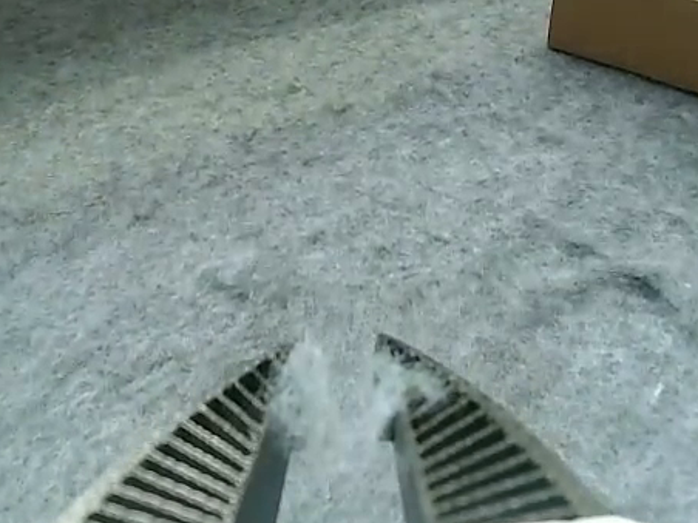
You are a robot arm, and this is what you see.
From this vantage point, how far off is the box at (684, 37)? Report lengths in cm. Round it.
~28cm

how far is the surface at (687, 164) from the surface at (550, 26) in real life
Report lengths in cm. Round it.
~9cm

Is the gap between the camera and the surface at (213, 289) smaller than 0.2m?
no

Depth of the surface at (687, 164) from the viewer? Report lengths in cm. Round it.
~27cm

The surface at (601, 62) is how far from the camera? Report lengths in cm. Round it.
~31cm

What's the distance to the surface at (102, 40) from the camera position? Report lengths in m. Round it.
~0.35m

